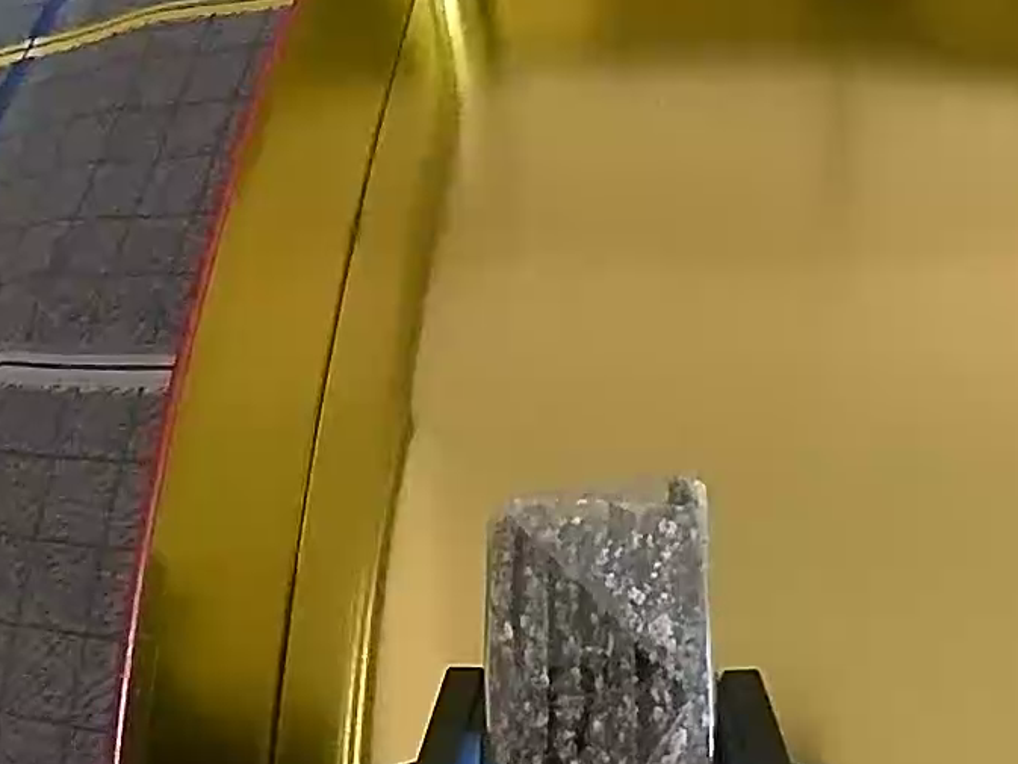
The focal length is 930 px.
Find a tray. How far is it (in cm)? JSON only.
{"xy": [876, 158], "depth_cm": 17.3}
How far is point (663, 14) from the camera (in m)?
0.190
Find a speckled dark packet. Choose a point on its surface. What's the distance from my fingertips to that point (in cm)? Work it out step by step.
Where the fingertips would meet: pixel (598, 702), depth ≈ 13.1 cm
Speckled dark packet: pixel (599, 643), depth ≈ 10.6 cm
Forward = object depth - fingertip depth = 10.6 - 13.1 = -2.5 cm
Right of the fingertips ≈ 0.0 cm
Down from the fingertips ≈ -1.4 cm
Straight-line distance = √(forward² + right² + down²) = √((-2.5)² + 0.0² + (-1.4)²) = 2.9 cm
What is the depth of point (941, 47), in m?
0.183
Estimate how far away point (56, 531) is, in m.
0.158
